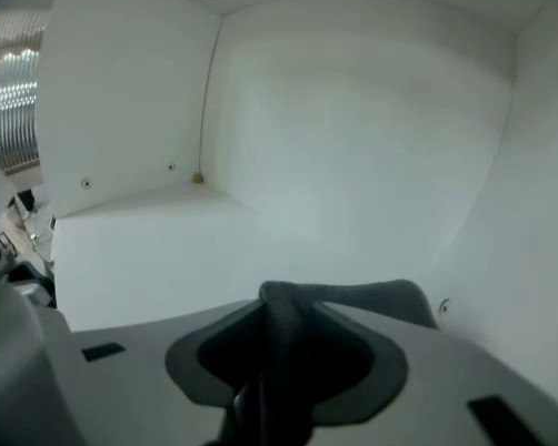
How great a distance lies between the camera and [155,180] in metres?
0.237

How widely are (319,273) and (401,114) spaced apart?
0.181m

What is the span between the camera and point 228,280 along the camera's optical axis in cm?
14.8

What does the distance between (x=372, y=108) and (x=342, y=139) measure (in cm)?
4.2

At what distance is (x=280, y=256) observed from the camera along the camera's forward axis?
187mm

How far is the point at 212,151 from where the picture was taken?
0.262 meters

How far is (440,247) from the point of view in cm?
12.6

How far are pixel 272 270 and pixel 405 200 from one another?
150 millimetres

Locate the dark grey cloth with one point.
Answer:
(299, 315)

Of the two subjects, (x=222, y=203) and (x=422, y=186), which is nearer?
(x=422, y=186)

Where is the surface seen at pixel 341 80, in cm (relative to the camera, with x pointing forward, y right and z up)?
(12.8, 6.0, 14.2)

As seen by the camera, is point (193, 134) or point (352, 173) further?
point (193, 134)

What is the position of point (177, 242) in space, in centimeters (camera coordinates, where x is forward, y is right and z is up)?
(16.8, -11.0, -2.1)

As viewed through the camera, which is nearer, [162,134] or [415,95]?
[415,95]

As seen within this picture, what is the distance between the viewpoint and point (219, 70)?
0.199m

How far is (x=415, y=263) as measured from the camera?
5.75 inches

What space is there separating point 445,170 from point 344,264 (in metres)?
0.148

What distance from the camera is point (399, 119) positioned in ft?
0.375
